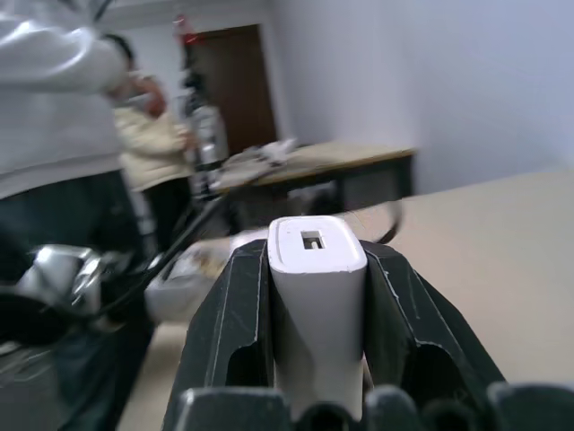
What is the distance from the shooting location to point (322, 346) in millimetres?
80

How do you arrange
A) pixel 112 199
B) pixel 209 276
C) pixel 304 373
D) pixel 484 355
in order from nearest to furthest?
1. pixel 484 355
2. pixel 304 373
3. pixel 209 276
4. pixel 112 199

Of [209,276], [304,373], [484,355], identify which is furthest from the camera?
[209,276]

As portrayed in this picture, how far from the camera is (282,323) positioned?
3.10 inches

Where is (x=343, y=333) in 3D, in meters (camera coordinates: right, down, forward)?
(0.014, 0.026, 0.079)

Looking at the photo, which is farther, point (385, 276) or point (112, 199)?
point (112, 199)

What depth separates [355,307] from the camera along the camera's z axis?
0.077 metres

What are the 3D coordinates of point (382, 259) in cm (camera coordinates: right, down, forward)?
(2.2, 1.0, 7.7)

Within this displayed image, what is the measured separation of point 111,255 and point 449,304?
1.045ft

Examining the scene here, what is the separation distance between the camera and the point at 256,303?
0.211 feet

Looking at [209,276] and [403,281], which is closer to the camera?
[403,281]

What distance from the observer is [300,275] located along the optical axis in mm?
73

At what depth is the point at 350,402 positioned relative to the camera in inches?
3.42

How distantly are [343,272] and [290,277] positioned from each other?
0.036ft

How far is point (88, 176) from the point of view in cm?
88.8

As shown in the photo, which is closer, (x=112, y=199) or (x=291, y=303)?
(x=291, y=303)

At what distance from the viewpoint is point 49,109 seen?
0.832 metres

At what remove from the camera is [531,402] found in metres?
0.050

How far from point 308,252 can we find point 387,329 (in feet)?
0.077

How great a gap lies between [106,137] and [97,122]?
43 millimetres

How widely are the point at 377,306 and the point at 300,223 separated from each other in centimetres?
3.2

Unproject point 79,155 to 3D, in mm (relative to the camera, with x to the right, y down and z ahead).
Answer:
(-506, -148, 876)

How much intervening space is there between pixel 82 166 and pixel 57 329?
70.3 centimetres
